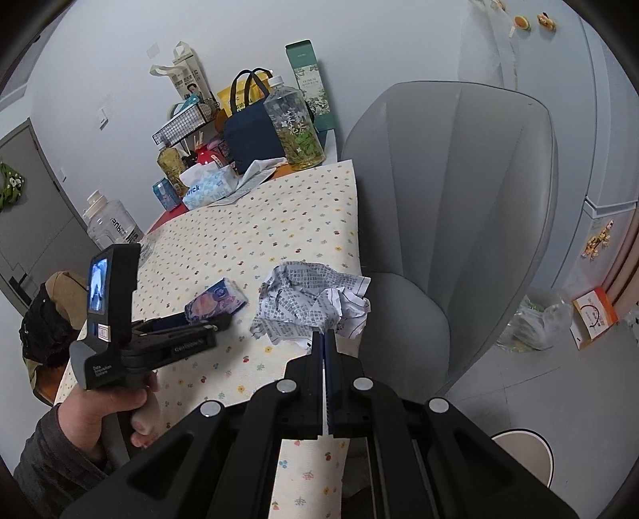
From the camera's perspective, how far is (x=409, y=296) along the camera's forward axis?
1.832ft

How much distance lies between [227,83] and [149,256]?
0.710 m

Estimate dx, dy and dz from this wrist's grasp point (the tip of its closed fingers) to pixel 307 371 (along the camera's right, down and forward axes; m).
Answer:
(-0.006, 0.002, -0.037)

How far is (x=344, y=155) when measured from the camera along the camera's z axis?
503 millimetres

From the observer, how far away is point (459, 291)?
16.10 inches

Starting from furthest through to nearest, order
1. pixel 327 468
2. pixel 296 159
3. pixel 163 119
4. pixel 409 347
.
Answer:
pixel 163 119
pixel 296 159
pixel 409 347
pixel 327 468

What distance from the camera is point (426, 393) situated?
15.53 inches

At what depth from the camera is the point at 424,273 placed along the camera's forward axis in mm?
533

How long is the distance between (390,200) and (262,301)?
44.0cm

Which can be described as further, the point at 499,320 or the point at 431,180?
the point at 431,180

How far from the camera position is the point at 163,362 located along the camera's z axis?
0.499 feet

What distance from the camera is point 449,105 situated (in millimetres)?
311

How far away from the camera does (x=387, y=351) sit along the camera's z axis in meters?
0.481

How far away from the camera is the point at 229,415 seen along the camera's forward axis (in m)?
0.068

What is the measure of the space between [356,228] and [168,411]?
0.345 meters

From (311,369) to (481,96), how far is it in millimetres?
437

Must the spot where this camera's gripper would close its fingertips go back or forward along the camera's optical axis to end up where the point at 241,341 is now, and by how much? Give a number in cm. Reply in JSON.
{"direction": "forward", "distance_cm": 11.2}

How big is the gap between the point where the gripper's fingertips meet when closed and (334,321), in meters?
0.018

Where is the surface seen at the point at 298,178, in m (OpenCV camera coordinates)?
(-0.044, -0.193, 0.470)

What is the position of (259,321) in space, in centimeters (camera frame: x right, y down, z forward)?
(-3.9, 3.1, 15.3)

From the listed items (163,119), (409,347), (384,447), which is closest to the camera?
(384,447)

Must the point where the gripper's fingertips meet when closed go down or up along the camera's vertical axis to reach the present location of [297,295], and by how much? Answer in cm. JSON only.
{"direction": "up", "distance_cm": 2.3}

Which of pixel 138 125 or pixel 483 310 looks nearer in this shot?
pixel 483 310

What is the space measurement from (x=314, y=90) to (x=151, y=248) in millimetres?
696

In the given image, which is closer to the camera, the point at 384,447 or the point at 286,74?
the point at 384,447

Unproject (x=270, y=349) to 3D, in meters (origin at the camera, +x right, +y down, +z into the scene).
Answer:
(-0.048, 0.072, 0.225)

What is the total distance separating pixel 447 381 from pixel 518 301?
0.764 feet
